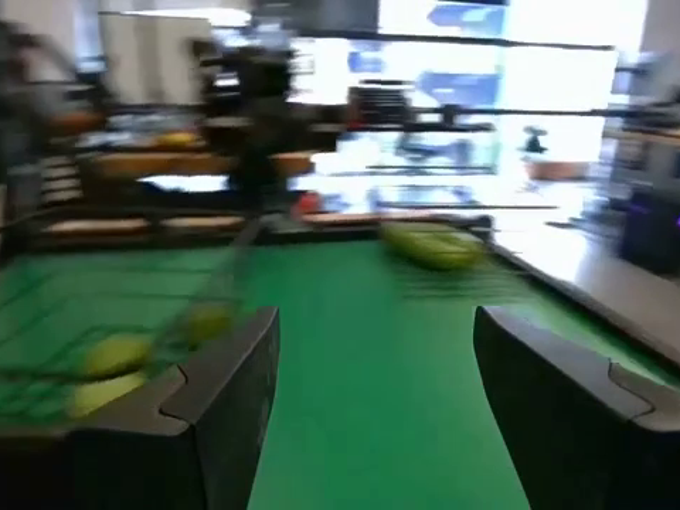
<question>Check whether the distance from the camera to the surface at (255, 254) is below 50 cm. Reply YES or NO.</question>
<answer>NO</answer>
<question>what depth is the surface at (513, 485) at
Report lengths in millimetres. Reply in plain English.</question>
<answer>The surface at (513, 485) appears at a camera distance of 303 mm.</answer>
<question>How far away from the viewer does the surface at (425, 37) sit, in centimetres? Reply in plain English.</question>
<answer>The estimated depth of the surface at (425, 37) from the camera is 348.3 cm.</answer>
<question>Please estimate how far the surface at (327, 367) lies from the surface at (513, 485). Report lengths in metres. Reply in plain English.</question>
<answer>The surface at (513, 485) lies at a distance from the surface at (327, 367) of about 0.186 m.</answer>
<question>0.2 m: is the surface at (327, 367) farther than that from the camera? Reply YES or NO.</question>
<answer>YES</answer>
